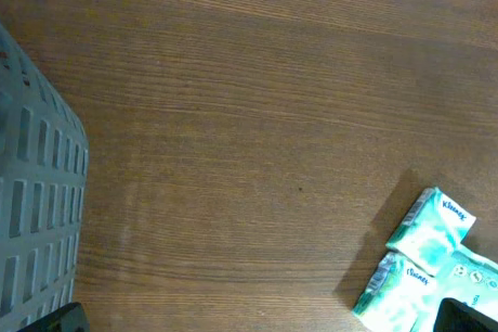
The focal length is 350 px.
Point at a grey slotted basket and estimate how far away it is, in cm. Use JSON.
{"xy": [1, 141], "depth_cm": 14.8}
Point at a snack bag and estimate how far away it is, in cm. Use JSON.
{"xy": [437, 222], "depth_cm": 34.4}
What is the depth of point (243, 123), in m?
0.351
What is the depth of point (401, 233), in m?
0.351
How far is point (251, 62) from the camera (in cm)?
35.3
